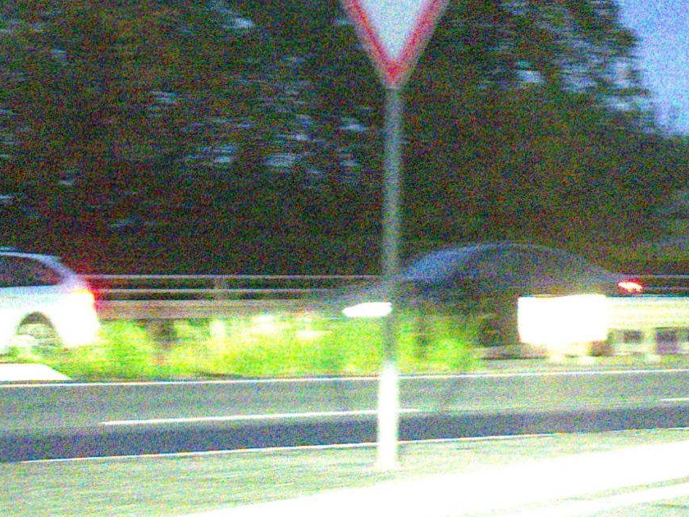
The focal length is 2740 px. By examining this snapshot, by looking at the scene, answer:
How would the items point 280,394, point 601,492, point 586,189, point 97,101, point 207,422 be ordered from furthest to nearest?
point 586,189 → point 97,101 → point 280,394 → point 207,422 → point 601,492

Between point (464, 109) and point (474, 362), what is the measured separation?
2672cm

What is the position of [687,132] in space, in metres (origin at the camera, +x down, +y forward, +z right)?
(-3.02, 65.67, 8.26)

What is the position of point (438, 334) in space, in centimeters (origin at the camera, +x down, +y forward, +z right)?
(82, 2991, 103)

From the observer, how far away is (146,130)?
52.1 m

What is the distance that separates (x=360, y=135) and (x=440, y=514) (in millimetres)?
45760

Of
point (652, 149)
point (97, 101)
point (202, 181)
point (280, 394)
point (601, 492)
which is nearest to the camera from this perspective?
point (601, 492)

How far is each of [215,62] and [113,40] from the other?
2.03 m

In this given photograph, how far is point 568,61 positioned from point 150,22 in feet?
36.7

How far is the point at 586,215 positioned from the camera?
194 ft

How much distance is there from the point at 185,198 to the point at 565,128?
25.8 feet

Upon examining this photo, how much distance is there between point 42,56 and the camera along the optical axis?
163ft

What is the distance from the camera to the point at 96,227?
201 ft

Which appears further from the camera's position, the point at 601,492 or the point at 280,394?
the point at 280,394

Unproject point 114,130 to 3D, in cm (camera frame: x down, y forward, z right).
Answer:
(-278, 6025, -502)

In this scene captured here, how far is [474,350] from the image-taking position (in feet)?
96.6

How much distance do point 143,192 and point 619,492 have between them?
36172 mm

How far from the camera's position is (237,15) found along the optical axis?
176ft

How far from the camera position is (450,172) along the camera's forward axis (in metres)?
69.7

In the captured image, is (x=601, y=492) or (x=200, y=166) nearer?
(x=601, y=492)

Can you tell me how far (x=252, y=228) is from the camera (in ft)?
185

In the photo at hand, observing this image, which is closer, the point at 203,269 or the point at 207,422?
the point at 207,422

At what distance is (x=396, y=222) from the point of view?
58.4 meters
